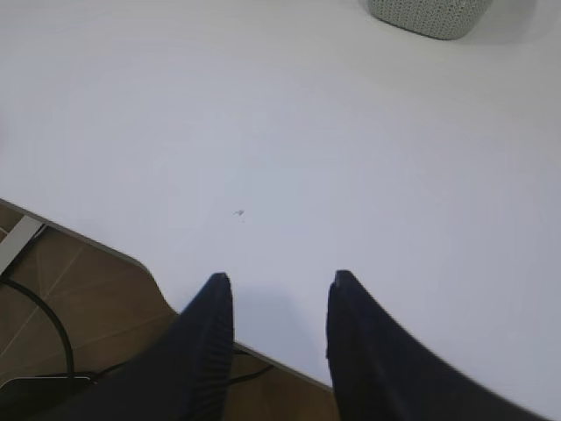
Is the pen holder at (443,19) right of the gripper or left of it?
right
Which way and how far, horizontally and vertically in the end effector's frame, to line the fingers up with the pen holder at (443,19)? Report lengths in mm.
right 187 mm, up 50 mm
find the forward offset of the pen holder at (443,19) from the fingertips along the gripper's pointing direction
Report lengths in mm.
approx. 400 mm
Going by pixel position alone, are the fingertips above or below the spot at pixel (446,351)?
above
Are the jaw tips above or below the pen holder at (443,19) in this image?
below
